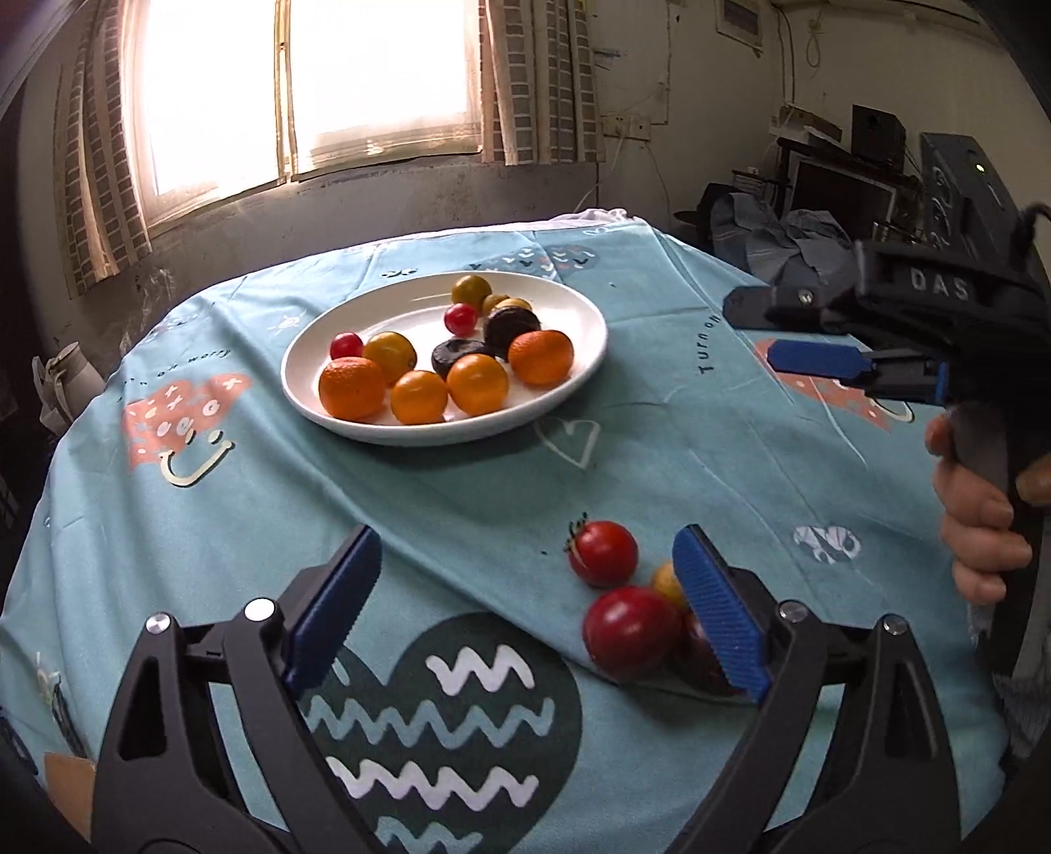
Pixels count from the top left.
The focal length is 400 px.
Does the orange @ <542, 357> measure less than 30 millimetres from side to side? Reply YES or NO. NO
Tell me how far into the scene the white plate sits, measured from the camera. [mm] 380 millimetres
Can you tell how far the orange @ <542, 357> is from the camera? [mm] 263 millimetres
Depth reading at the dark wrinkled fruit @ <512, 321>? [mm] 287 millimetres
